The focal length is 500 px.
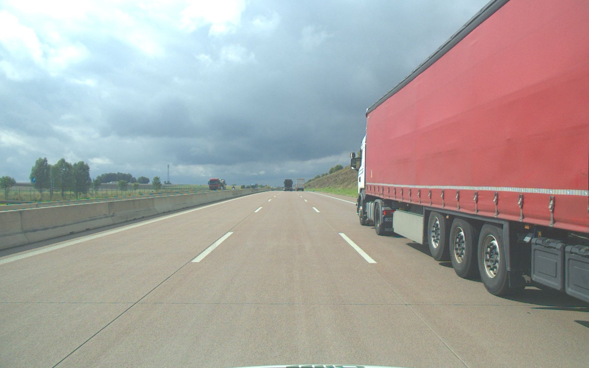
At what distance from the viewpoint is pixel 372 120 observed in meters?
16.6

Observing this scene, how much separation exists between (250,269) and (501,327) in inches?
186

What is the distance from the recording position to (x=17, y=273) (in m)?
8.42

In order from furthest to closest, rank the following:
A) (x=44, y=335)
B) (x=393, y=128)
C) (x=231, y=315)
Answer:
(x=393, y=128) > (x=231, y=315) > (x=44, y=335)

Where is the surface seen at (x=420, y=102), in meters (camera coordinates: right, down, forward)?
(2.66, -1.64, 10.89)

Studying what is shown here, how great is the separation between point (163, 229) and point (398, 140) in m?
8.30

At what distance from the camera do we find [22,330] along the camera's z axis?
5076 mm

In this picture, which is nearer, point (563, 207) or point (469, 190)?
point (563, 207)

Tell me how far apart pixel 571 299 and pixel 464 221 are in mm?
3042

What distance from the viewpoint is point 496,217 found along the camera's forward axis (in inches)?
271

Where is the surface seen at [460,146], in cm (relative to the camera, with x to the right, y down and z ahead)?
(270, -55, 831)

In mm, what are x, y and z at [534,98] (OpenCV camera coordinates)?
(2796, -937, 5880)

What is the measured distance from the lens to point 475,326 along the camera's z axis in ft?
17.8

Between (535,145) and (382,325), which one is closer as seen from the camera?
(382,325)

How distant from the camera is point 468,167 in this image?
7.99 meters

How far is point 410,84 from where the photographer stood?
11.8m

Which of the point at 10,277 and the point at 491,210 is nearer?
the point at 491,210

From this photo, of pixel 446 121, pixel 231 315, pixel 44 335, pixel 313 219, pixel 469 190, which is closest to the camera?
pixel 44 335

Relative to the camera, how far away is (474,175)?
768 centimetres

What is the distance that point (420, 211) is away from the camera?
12.7m

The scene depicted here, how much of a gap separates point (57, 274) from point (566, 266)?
7.62 m

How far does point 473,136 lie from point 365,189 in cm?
1084

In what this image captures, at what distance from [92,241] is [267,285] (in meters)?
7.46
